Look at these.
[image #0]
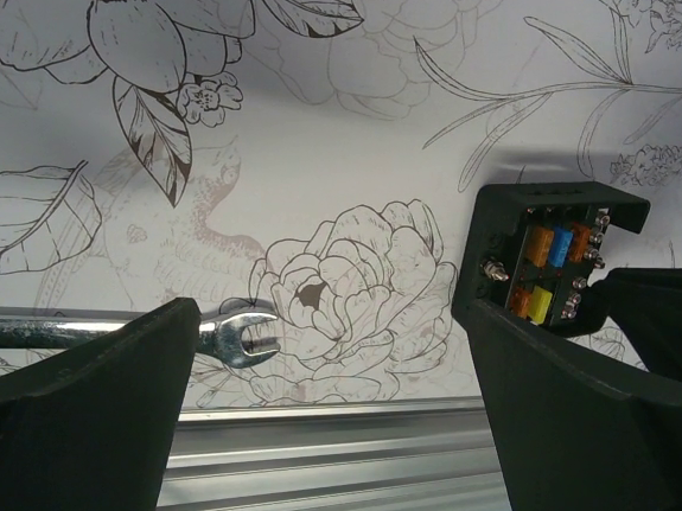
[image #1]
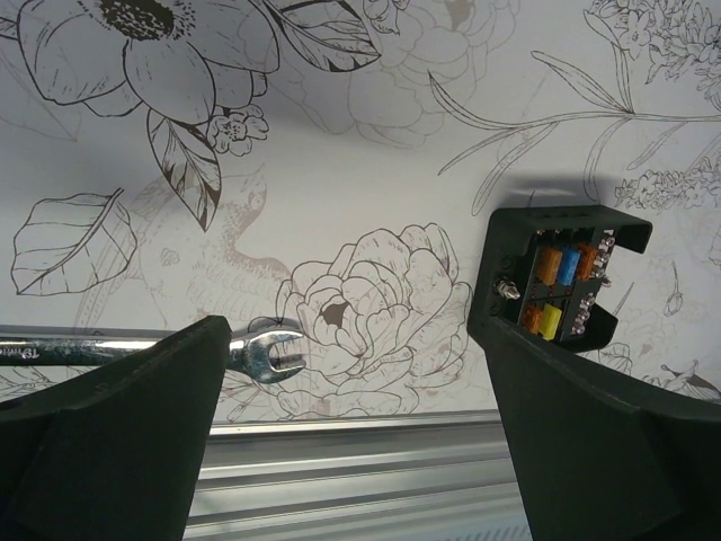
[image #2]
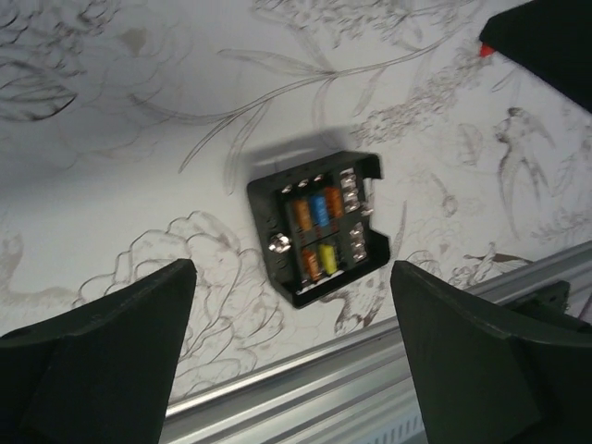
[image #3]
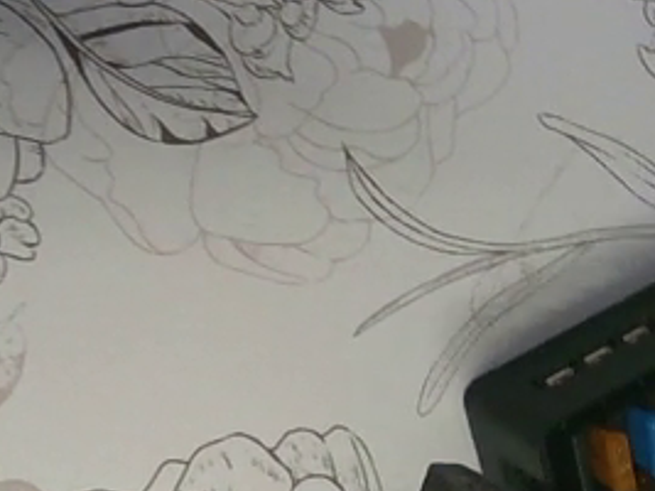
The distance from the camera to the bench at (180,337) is 9.1 inches.
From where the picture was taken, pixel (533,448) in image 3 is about 10.0 inches away.
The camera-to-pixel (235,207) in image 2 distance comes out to 9.3 inches.
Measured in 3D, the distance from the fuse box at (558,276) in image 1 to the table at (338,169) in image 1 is 5.3 inches.
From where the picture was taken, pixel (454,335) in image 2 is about 3.6 inches away.
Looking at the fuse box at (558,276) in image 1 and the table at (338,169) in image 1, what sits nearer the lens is the table.
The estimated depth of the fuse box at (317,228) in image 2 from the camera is 9.5 inches.
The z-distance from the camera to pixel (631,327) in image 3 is 11.0 inches.
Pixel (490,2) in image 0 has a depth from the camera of 7.8 inches.
